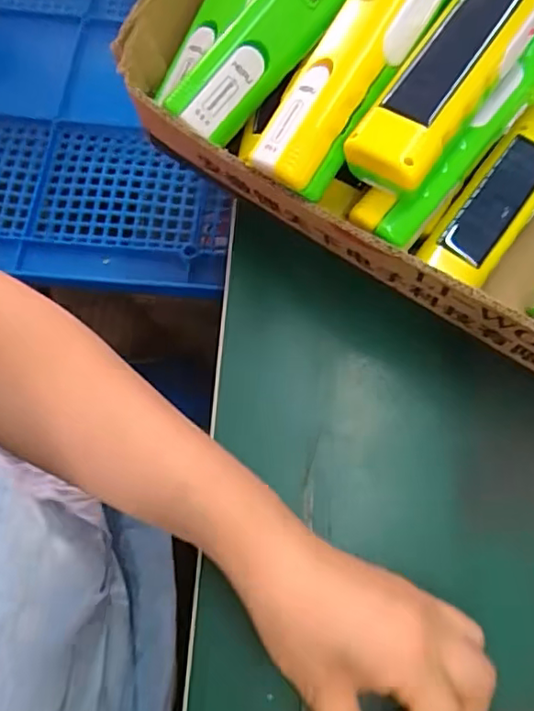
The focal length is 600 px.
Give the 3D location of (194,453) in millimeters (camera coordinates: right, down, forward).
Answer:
(-33, 45, 283)

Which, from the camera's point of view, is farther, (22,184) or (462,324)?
(22,184)

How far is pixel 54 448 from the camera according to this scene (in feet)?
0.933

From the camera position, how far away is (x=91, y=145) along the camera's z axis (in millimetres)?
635

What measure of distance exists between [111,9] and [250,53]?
1.511 ft

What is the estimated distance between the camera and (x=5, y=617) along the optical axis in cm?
21.2

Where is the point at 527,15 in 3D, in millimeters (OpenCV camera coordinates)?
(128, -167, 281)

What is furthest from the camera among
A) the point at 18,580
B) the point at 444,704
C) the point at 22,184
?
the point at 22,184

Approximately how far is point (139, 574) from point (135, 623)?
0.032 metres

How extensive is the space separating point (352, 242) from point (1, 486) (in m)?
0.195

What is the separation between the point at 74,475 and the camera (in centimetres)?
29.1

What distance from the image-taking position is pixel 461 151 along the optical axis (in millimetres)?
305

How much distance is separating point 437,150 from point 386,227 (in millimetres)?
46

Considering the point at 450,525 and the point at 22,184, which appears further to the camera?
the point at 22,184

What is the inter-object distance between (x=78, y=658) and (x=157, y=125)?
0.947ft

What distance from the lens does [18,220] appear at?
0.617 m

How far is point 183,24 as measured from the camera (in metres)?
0.365

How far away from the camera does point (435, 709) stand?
252 millimetres

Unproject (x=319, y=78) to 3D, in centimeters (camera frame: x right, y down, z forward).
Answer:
(2.7, -13.9, 29.3)

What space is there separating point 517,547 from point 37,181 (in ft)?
1.831

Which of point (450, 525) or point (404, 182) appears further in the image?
point (450, 525)

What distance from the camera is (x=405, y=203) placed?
0.299m

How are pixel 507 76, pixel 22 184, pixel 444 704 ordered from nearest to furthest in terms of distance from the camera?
pixel 444 704
pixel 507 76
pixel 22 184
